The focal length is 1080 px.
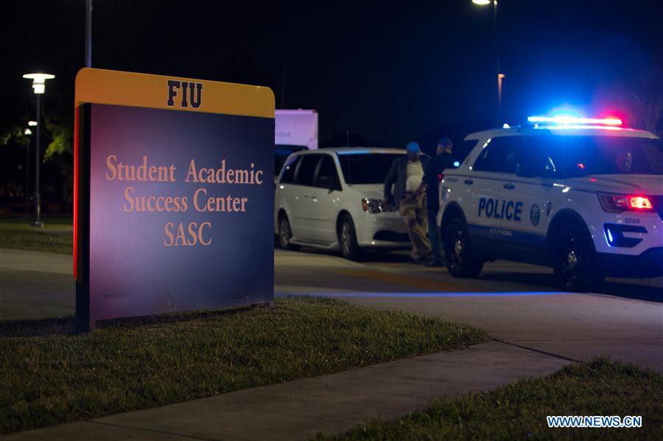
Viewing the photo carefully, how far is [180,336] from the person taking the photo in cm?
878

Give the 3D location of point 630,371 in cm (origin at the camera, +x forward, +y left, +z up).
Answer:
(734, -203, -102)

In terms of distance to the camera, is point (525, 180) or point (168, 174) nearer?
point (168, 174)

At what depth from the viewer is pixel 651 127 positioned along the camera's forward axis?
128 ft

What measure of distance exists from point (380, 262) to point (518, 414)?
12.4m

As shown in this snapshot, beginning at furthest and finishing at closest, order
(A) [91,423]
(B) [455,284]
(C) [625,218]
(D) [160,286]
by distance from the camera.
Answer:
(B) [455,284], (C) [625,218], (D) [160,286], (A) [91,423]

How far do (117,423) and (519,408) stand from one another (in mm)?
2277

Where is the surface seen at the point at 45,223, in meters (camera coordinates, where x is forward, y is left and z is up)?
(34.50, 9.11, -0.09)

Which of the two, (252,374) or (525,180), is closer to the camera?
(252,374)

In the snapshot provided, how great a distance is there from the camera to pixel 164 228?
9711 mm

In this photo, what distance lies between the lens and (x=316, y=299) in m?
11.5

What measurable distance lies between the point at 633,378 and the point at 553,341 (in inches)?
72.7

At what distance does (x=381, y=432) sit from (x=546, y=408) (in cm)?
112

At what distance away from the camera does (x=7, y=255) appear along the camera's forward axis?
17234mm

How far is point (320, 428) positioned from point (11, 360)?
8.99 ft

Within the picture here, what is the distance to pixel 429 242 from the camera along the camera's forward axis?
682 inches

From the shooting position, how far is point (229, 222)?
10.3 meters

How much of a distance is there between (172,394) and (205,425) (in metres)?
0.73

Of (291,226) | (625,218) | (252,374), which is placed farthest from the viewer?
(291,226)

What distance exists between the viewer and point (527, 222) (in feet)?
44.1

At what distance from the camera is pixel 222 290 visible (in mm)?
10188

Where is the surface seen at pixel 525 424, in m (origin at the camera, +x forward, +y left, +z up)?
(5.84, -1.05, -1.10)

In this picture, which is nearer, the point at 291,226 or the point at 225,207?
the point at 225,207
